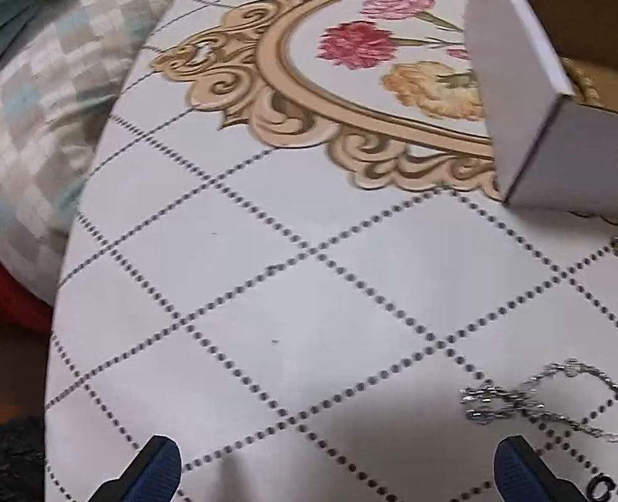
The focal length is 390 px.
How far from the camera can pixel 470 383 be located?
128 mm

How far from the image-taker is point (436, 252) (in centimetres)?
14.9

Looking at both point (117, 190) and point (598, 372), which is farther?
point (117, 190)

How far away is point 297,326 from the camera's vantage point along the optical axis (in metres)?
0.148

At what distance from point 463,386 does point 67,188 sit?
264 millimetres

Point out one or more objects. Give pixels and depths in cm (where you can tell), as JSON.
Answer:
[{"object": "small black ring", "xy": [600, 487]}, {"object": "round patterned table", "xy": [306, 301], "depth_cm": 15.1}, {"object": "thin silver chain", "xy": [571, 402]}]

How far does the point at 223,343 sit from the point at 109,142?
0.494 feet

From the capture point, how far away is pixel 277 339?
0.148m

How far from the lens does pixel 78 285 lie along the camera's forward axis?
0.580 feet

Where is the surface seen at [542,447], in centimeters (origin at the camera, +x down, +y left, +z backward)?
(7.1, -9.0, -11.3)

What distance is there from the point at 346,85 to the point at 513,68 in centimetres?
9.1

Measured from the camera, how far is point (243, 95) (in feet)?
0.655

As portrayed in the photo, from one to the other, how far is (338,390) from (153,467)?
74 mm

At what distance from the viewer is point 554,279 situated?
0.446 ft

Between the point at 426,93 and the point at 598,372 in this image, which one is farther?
the point at 426,93

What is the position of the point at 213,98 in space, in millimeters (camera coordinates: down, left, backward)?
(-88, 54, -204)

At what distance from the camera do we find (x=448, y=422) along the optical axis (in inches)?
4.91
